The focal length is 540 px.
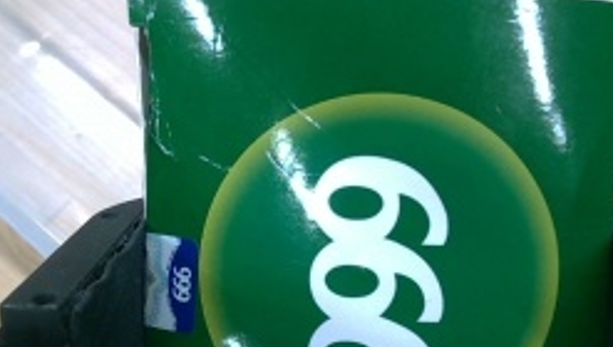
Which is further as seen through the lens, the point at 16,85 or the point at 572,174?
the point at 16,85

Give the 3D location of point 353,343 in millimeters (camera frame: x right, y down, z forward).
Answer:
(7, 26, 81)

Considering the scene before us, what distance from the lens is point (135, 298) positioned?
8.1 centimetres

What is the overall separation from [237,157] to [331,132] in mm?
14

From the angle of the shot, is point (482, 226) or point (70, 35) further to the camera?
point (70, 35)

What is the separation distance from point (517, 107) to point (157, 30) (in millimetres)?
54

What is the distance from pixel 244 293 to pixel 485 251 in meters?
0.04

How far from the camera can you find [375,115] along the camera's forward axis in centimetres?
7.9

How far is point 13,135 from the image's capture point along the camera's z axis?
0.32 m

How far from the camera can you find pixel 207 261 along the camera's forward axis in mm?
81

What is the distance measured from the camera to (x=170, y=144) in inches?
3.19

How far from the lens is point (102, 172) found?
31.5cm

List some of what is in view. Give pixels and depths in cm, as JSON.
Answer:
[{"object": "green box", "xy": [373, 256], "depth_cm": 8.0}]

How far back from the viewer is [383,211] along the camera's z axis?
0.08 metres

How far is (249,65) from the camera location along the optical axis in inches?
3.13

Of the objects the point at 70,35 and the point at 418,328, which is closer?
the point at 418,328

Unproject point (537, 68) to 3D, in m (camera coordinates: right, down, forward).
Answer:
(0.033, -0.015, 0.077)
